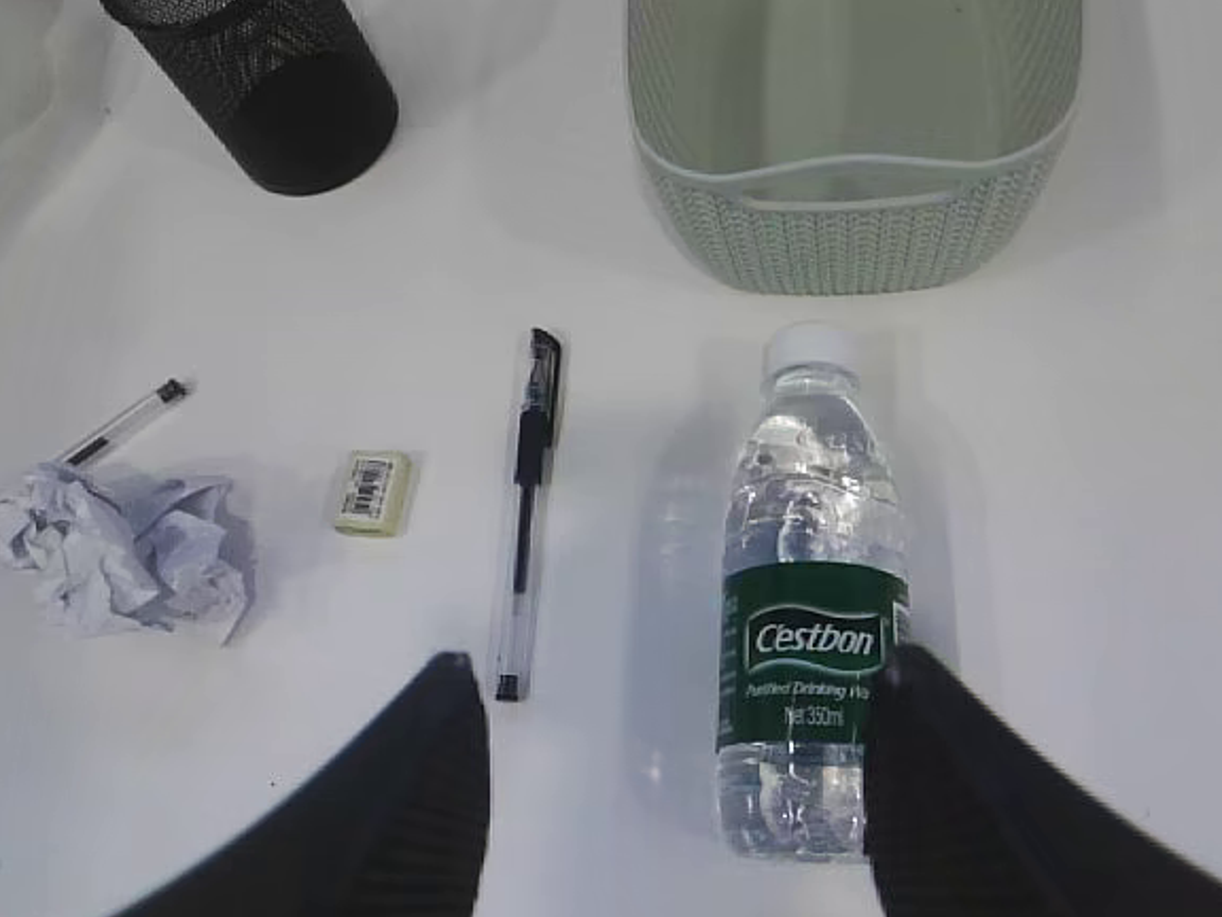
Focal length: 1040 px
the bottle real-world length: 0.175 metres
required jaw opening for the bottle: 0.057 metres
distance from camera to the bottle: 0.317 metres
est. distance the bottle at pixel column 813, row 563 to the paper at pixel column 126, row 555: 0.231 metres
